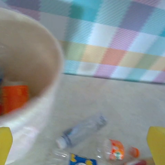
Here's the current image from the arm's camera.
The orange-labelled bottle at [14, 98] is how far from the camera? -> roughly 30.2 centimetres
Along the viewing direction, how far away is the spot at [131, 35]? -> roughly 50.2 centimetres
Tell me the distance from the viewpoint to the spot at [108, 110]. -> roughly 55.4 centimetres
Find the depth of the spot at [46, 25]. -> roughly 43.0 centimetres
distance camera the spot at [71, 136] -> roughly 39.9 centimetres
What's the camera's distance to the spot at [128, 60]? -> roughly 60.6 centimetres
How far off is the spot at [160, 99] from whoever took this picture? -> roughly 68.2 centimetres
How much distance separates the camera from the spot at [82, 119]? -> roughly 49.5 centimetres
